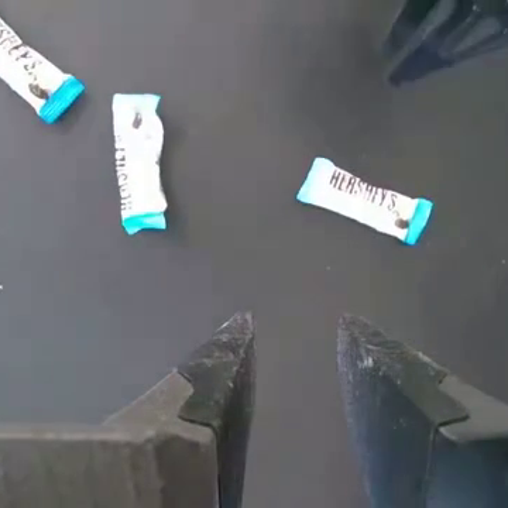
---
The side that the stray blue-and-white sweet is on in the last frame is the right.
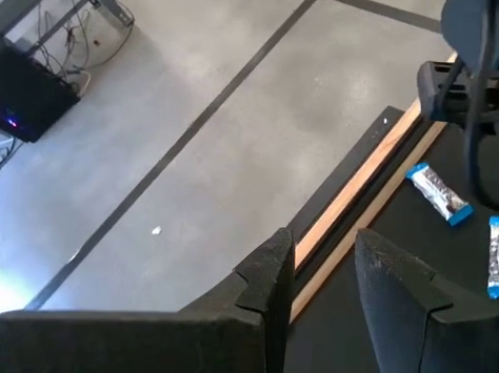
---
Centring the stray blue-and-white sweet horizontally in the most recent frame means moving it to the left.
